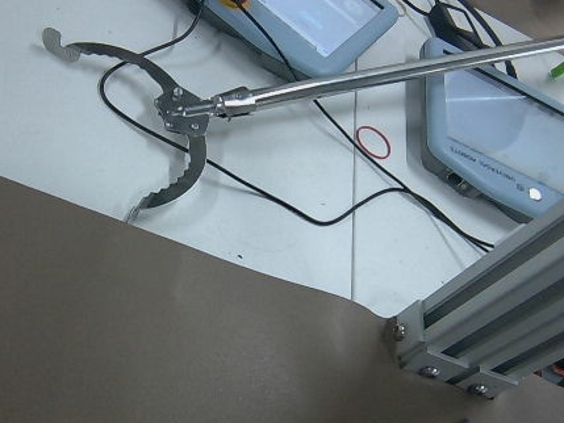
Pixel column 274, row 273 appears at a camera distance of forty-eight centimetres.
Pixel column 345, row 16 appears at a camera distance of sixty-nine centimetres.
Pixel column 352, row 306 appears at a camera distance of thirty-four centimetres.
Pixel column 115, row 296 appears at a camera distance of twenty-eight centimetres.
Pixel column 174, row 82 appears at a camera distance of fifty-two centimetres.
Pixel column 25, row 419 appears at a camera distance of twenty-three centimetres.
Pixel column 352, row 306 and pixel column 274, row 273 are fourteen centimetres apart.
